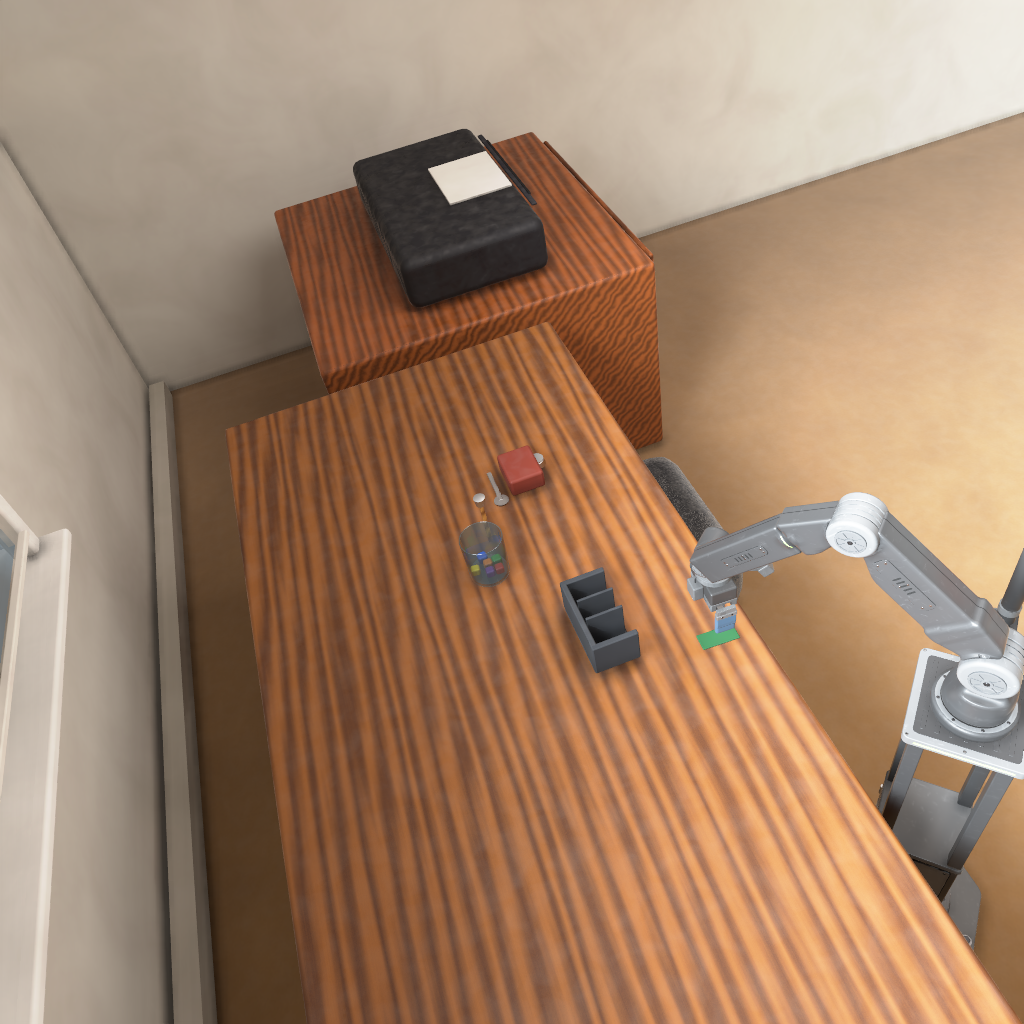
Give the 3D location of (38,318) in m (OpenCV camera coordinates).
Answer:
(-1.614, -0.660, 2.928)

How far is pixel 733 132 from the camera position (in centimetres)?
411.1

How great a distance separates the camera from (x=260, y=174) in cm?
355.7

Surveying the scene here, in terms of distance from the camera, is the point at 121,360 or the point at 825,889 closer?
the point at 825,889

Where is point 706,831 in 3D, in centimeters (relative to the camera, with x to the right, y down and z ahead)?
(34.5, 56.6, 152.2)

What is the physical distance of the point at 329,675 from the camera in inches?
74.13

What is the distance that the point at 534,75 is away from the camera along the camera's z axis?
3640 mm

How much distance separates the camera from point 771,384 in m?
3.43

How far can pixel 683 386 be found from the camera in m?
3.51

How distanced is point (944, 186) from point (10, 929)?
465.0 cm

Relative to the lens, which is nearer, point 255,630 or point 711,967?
point 711,967

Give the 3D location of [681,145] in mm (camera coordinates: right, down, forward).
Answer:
(803, -1737, 4070)

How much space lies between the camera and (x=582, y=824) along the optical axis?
1.57m

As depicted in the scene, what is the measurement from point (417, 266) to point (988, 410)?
83.77 inches

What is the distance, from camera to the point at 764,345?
141.77 inches

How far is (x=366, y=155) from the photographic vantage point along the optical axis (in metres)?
3.64

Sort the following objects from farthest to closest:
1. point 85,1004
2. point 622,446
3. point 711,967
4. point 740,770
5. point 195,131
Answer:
point 195,131
point 622,446
point 85,1004
point 740,770
point 711,967

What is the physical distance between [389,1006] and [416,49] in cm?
334.1

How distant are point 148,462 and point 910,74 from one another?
4.02 metres

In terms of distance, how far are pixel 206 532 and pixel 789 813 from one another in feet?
8.38

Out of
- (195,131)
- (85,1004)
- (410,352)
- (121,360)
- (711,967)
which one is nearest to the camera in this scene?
(711,967)

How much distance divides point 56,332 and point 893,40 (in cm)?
390.1

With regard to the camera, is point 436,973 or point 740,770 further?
point 740,770
